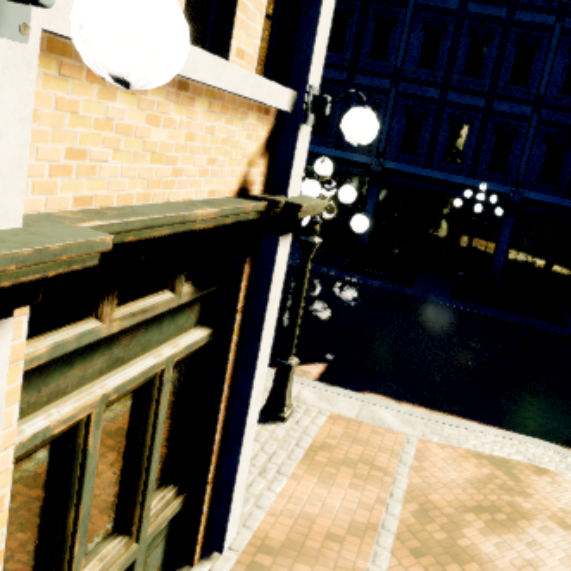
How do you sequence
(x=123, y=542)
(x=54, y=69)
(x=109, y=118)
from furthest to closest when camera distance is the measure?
(x=123, y=542) > (x=109, y=118) > (x=54, y=69)

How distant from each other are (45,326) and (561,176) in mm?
18520

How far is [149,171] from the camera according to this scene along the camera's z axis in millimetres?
2978

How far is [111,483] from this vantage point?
4.11m

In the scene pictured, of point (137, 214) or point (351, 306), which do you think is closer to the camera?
point (137, 214)

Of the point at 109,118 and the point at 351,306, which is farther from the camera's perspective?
the point at 351,306

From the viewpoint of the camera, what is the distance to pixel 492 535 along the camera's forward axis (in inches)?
242

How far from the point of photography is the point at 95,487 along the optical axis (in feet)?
12.9

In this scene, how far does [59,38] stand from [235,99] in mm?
1548

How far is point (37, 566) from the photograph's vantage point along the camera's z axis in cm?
356

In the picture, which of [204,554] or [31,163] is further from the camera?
[204,554]

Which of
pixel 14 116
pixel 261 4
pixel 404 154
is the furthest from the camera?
pixel 404 154

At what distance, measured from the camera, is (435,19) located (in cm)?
1792

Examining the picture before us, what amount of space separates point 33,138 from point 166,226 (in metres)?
0.81

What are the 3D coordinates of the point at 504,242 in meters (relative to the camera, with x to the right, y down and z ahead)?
(7.82, -1.56, 18.52)

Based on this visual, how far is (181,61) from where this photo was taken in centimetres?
161

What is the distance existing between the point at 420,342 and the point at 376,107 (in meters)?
10.2

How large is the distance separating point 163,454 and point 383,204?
53.7 feet

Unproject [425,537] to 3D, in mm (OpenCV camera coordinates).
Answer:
(1562, 2725, 6023)

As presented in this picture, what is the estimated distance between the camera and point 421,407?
30.7 ft

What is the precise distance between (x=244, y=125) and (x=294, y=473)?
4556mm

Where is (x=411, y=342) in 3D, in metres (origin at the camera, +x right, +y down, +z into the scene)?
(2.98, 1.29, 12.57)

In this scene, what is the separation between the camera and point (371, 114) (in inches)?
168
